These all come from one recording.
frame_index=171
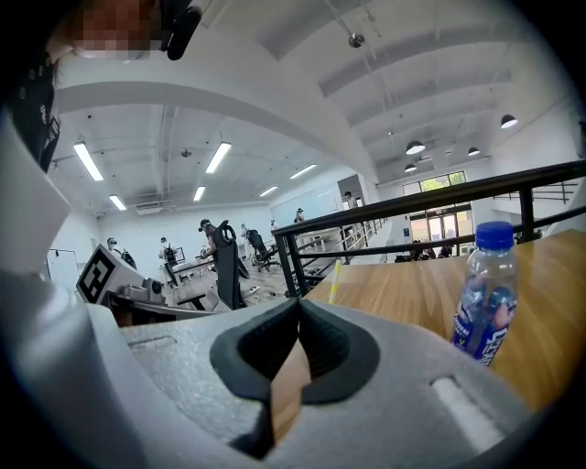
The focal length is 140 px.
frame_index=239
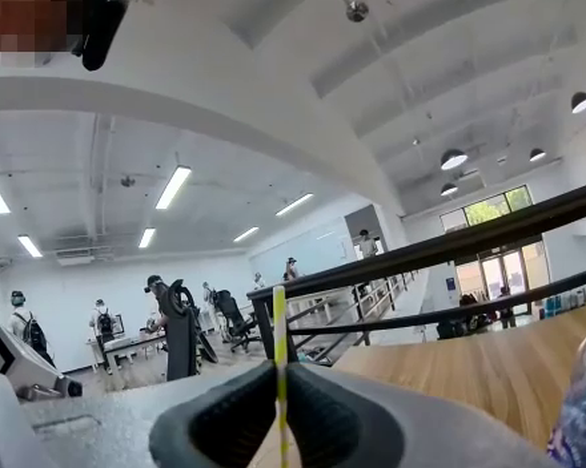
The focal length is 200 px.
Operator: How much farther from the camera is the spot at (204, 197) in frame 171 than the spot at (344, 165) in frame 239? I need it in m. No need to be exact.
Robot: 2.6 m
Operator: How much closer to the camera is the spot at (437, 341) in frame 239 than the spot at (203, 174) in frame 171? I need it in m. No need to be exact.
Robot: 3.9 m
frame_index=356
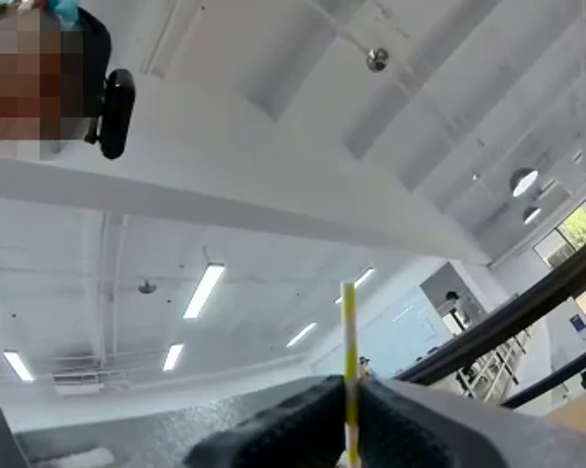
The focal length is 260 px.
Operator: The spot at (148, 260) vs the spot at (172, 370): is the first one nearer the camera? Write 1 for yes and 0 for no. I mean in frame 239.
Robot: 0
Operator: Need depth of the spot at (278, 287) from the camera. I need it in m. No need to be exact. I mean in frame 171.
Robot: 2.5 m
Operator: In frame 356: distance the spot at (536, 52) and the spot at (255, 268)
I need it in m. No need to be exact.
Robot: 6.3 m
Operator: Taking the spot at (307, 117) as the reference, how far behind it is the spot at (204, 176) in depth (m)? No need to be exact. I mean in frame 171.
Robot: 2.8 m
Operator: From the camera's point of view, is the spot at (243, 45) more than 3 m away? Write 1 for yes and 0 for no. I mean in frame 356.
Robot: 0
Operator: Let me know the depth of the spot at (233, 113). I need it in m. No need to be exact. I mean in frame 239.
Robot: 1.4 m
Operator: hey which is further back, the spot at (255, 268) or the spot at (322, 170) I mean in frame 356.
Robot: the spot at (255, 268)
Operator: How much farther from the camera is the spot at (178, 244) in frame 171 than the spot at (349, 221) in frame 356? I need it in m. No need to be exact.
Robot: 2.5 m
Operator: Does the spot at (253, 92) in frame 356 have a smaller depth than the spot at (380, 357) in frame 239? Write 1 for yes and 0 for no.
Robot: 0
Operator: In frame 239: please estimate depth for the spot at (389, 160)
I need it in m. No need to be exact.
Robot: 5.4 m
